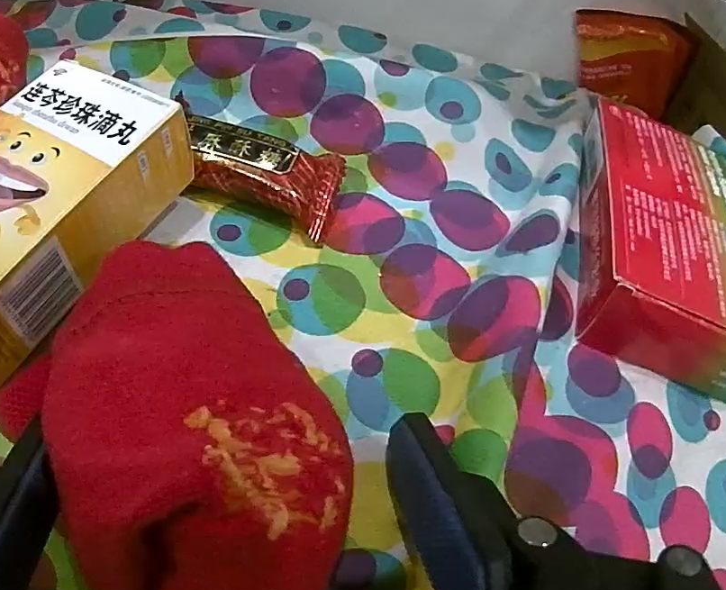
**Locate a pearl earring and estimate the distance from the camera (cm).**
No pearl earring in this image.

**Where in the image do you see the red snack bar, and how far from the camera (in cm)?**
(259, 162), 16.4 cm

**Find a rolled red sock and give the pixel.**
(196, 432)

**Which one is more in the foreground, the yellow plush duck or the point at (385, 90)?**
Not in the image.

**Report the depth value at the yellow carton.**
11.1 cm.

